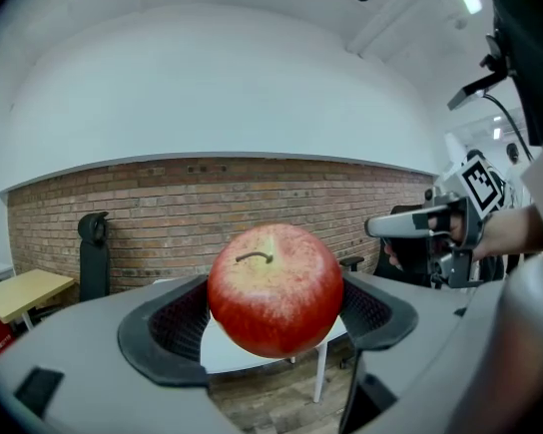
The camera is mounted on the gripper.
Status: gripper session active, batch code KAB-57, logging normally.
what is distance of the brick wall at pixel [156, 215] to the camera
Round it.
about 72 cm
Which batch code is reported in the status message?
KAB-57
From the camera, how far is the surface at [216, 342]? Round it.
about 45 cm
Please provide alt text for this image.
A gripper holds an apple in a bright room with a brick wall behind it.
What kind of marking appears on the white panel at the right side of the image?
A black-and-white square fiducial pattern
I'm trying to tell which is farther from the camera, the surface at [234, 114] or the red apple at pixel [274, 289].
the surface at [234, 114]
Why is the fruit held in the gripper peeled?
The fruit is not peeled; its skin is intact.
What is the distance between the brick wall at pixel [156, 215] and the red apple at pixel [274, 289], measured point to point? Round it.
about 91 cm
